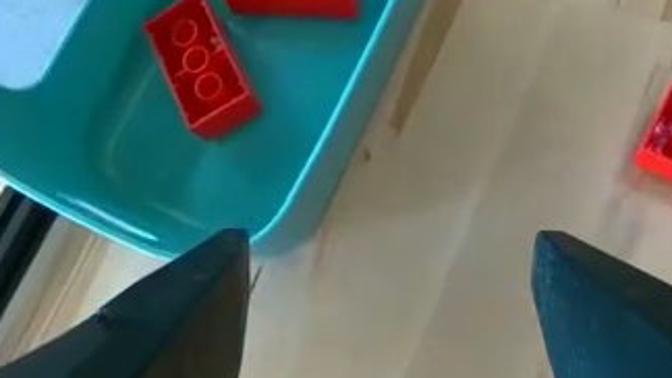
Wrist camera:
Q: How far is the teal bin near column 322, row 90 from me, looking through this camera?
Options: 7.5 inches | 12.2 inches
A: 12.2 inches
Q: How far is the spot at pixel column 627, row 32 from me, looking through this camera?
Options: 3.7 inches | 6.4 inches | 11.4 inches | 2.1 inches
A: 11.4 inches
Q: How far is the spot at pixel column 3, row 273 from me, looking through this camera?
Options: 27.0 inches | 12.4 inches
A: 12.4 inches
